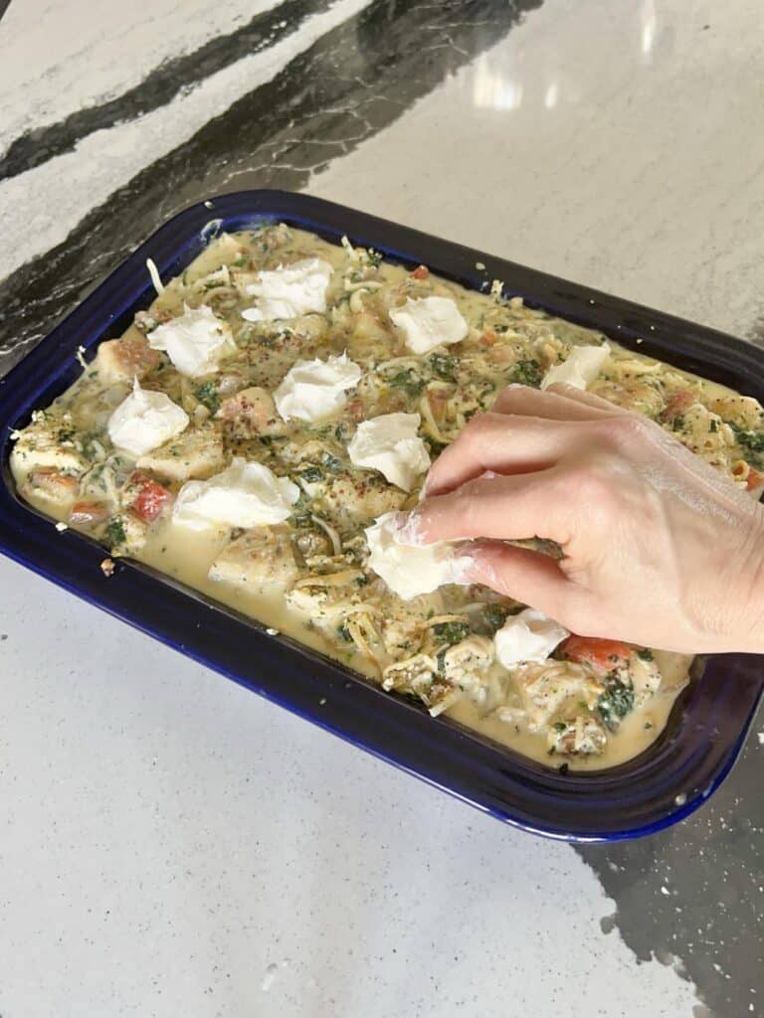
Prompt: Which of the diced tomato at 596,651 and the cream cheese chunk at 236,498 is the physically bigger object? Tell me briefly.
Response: The cream cheese chunk wins.

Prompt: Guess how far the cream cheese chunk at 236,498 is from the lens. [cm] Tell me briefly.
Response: Roughly 63.4 centimetres.

